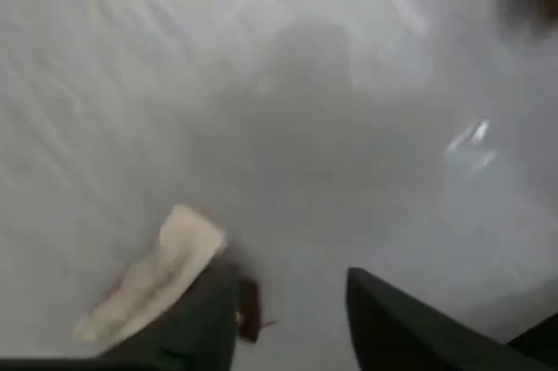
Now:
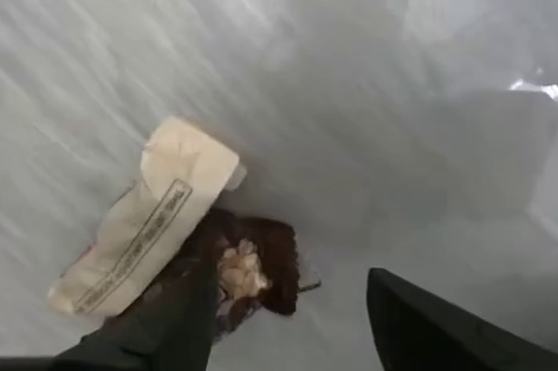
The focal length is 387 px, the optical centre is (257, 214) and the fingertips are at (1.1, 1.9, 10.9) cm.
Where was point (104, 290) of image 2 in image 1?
[123, 322]
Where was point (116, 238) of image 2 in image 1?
[137, 284]
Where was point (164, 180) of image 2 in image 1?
[176, 245]
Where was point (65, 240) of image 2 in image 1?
[92, 291]
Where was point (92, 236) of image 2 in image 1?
[115, 286]
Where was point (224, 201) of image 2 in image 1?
[210, 262]
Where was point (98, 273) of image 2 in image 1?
[119, 311]
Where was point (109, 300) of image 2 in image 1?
[126, 330]
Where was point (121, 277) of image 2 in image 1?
[138, 312]
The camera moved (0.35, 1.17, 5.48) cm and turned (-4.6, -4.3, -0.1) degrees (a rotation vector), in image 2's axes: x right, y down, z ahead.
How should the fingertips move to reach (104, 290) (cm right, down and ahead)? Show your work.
In image 1: (123, 322)
Lens distortion: small
Without the rotation = (123, 322) rotated by (4.6, 4.3, 0.1) degrees = (157, 287)
Shift in x = 157 − 104 = 53 px
Pixels from centre = 157 − 257 = -100 px
Depth = (focal length × move right − pixels from centre × move ahead) ÷ shift = (387 × 0.35 − (-100) × 5.48) ÷ 53 = (135.45 − (-548)) ÷ 53 = 683.45 ÷ 53 = 12.9 cm
Right of the camera = (x − centre x) × depth ÷ focal length = (104 − 257) × 12.9 ÷ 387 = -5.1 cm
Down from the camera = (y − centre y) × depth ÷ focal length = (290 − 214) × 12.9 ÷ 387 = 2.5 cm
From the fingertips = (right, down, depth) − fingertips = (-5.1, 2.5, 12.9) − (1.1, 1.9, 10.9) = (-6.2, 0.6, 2.0) cm
Would the fingertips close on that exact spot? no
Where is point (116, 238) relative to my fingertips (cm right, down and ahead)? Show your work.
In image 1: (137, 284)
Lens distortion: small
Without the rotation = (137, 284) rotated by (4.6, 4.3, 0.1) degrees = (169, 251)
Shift in x = 169 − 116 = 53 px
Pixels from centre = 169 − 257 = -88 px
Depth = (focal length × move right − pixels from centre × move ahead) ÷ shift = (387 × 0.35 − (-88) × 5.48) ÷ 53 = (135.45 − (-482.24)) ÷ 53 = 617.69 ÷ 53 = 11.7 cm
Right of the camera = (x − centre x) × depth ÷ focal length = (116 − 257) × 11.7 ÷ 387 = -4.3 cm
Down from the camera = (y − centre y) × depth ÷ focal length = (238 − 214) × 11.7 ÷ 387 = 0.7 cm
From the fingertips = (right, down, depth) − fingertips = (-4.3, 0.7, 11.7) − (1.1, 1.9, 10.9) = (-5.4, -1.2, 0.8) cm
Would the fingertips close on that exact spot? no
